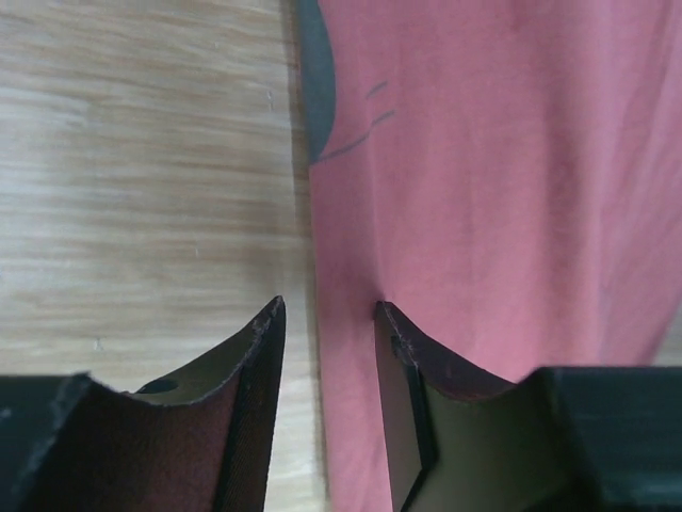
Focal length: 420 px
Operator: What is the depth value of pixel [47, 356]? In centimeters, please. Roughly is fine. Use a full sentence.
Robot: Pixel [47, 356] sits 14 cm from the camera.
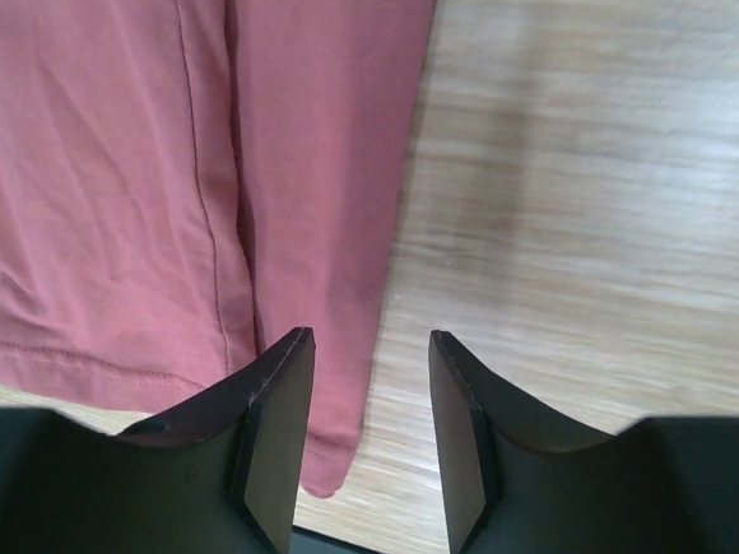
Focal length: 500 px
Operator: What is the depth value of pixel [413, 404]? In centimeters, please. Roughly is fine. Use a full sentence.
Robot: Pixel [413, 404] sits 19 cm from the camera.
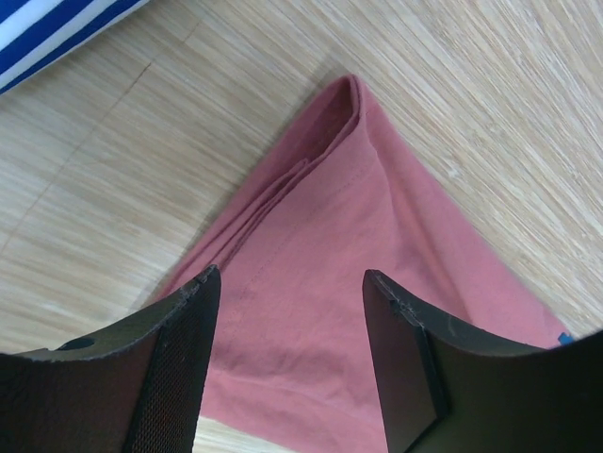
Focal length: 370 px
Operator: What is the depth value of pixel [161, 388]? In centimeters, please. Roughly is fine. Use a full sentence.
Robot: Pixel [161, 388] sits 8 cm from the camera.
